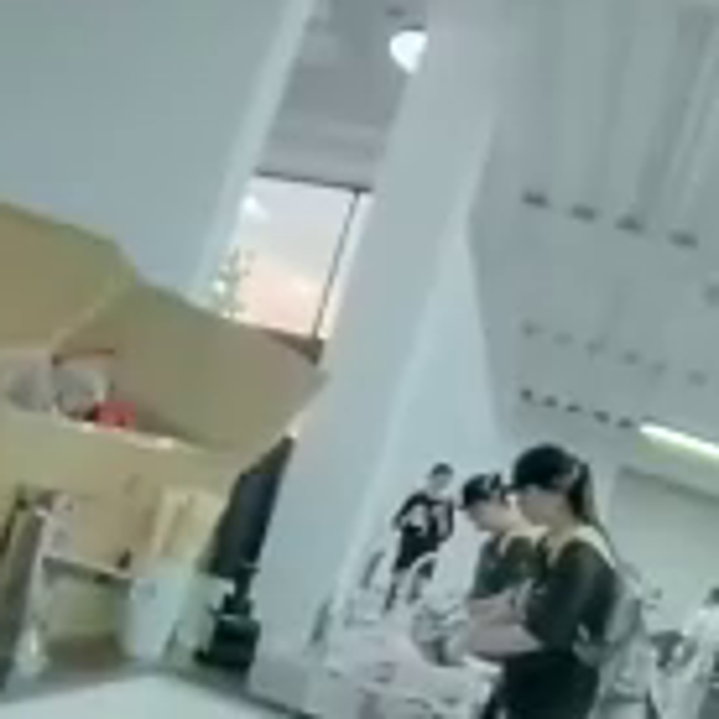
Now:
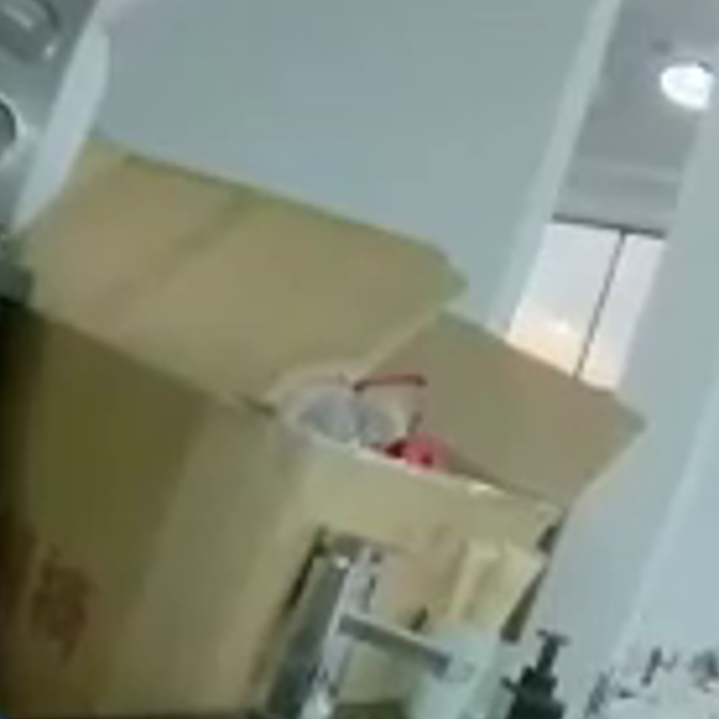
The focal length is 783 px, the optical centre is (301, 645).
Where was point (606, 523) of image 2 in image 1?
[319, 466]
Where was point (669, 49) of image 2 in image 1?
[400, 15]
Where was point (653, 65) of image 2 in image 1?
[387, 28]
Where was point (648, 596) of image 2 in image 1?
[365, 531]
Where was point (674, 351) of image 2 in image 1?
[379, 306]
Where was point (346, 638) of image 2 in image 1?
[56, 579]
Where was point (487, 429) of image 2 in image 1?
[180, 390]
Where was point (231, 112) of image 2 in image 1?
out of view
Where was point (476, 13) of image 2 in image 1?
[182, 2]
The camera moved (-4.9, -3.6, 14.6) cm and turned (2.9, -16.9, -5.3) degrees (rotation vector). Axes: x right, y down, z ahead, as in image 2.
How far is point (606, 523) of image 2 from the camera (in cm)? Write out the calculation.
In image 1: (319, 466)
Lens distortion: too large to triangulate
Depth by eye ≈ 188.7 cm
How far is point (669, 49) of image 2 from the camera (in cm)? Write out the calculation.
In image 1: (400, 15)
Lens distortion: too large to triangulate
Depth by eye ≈ 227.4 cm
